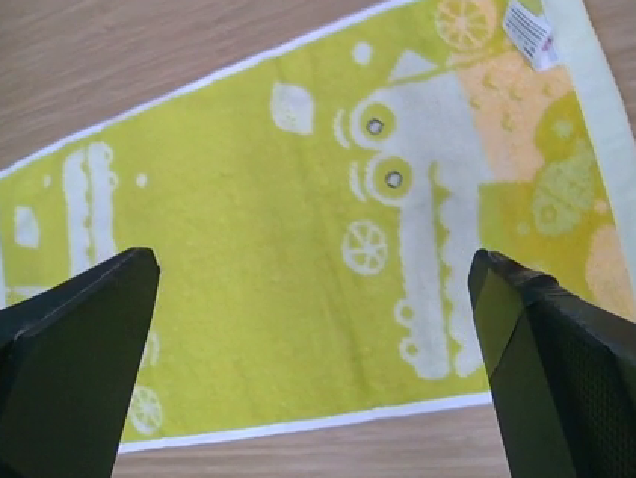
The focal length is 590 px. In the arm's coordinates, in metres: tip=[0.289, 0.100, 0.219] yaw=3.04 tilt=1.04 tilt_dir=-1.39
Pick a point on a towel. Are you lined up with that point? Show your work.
Towel: pixel (313, 191)
Spot straight below the gripper: (473, 259)
Offset right in the picture ≈ -0.100 m
Offset up in the picture ≈ 0.042 m
Picture right, in the arm's axes = (cos(yaw), sin(yaw)) = (cos(3.04), sin(3.04)) = (-0.995, 0.101)
Picture up, in the arm's axes = (-sin(yaw), cos(yaw)) = (-0.101, -0.995)
Move = offset right × picture right + offset up × picture up = -0.100 × (-0.995, 0.101) + 0.042 × (-0.101, -0.995) = (0.095, -0.052) m
Goal = tip + move = (0.289, 0.100) + (0.095, -0.052) = (0.384, 0.048) m
Length of the move = √(0.095² + (-0.052)²) = 0.108 m
Lined up (within 0.02 m)? 0.108 ≥ 0.02, so no
